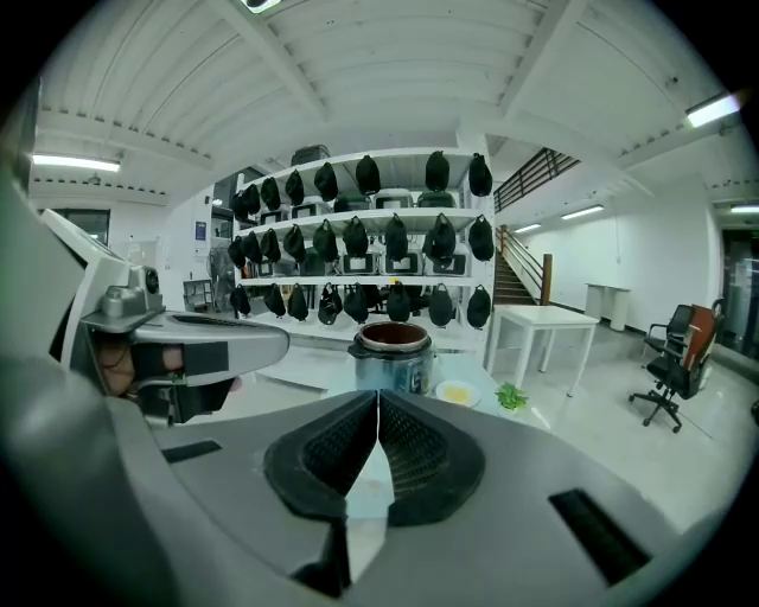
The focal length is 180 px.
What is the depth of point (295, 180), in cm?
103.1
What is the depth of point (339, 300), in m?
1.204
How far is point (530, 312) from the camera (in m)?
1.290
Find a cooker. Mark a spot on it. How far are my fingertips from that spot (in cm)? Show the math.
Where the fingertips would meet: pixel (365, 387), depth: about 10.7 cm
Cooker: pixel (391, 355), depth: about 46.8 cm
Forward = object depth - fingertip depth = 46.8 - 10.7 = 36.1 cm
Right of the fingertips: about 4.8 cm
Down from the fingertips: about 8.7 cm
Distance = sqrt(forward^2 + right^2 + down^2) = sqrt(36.1^2 + 4.8^2 + 8.7^2) = 37.4 cm
